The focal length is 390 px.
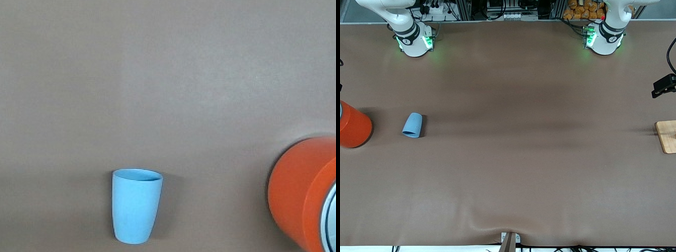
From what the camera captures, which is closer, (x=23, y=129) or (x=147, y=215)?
(x=147, y=215)

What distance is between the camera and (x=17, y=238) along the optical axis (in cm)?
65.2

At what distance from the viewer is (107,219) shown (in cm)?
65.2

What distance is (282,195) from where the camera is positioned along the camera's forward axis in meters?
0.564

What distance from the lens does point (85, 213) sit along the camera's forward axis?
0.651m

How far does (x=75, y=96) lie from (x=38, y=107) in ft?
0.213

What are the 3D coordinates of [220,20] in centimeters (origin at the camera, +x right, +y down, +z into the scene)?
(8.5, -16.8, 63.5)

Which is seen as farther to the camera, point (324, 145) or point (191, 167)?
point (191, 167)

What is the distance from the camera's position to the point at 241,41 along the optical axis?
2.088 feet

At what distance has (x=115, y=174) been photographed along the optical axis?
61.4 centimetres

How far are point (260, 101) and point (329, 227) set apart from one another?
0.823 feet

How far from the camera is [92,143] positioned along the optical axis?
645 millimetres

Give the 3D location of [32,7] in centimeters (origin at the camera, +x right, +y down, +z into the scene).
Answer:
(-21.8, -19.0, 63.4)

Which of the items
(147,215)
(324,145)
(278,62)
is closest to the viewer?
(324,145)

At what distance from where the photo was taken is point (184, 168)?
0.647m

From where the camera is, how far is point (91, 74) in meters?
0.639

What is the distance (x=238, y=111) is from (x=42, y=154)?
0.330 metres

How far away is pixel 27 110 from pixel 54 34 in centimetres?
13.2

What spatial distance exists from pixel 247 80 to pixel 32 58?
350 millimetres

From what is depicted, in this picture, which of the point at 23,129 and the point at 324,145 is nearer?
the point at 324,145

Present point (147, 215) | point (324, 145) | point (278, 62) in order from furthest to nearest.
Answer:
point (278, 62) > point (147, 215) > point (324, 145)

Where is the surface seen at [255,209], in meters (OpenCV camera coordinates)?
(0.146, 0.139, 0.650)

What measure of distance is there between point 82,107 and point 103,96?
40 mm
